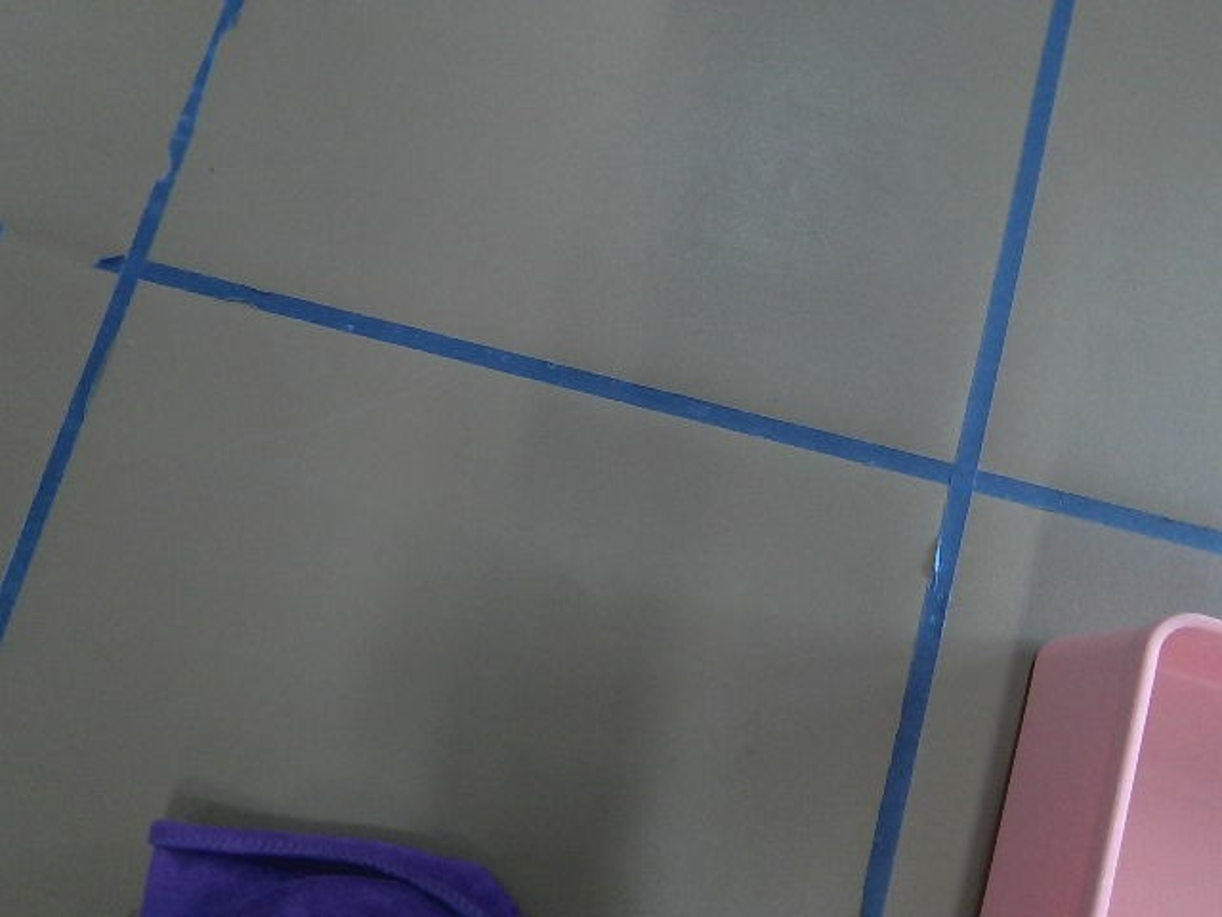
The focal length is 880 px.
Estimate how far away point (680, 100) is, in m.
0.425
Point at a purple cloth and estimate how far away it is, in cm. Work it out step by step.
Pixel: (210, 870)
Edge pixels: (151, 869), (482, 869)
Size in pixels = 482 − 151 = 331 px
True size ≈ 13.5 cm
Distance from the camera = focal length × true size ÷ size in pixels = 880 × 13.5 ÷ 331 = 35.9 cm
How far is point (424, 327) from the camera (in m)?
0.412
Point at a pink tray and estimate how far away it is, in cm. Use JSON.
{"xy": [1114, 801], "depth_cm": 27.5}
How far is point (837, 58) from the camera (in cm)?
42.6
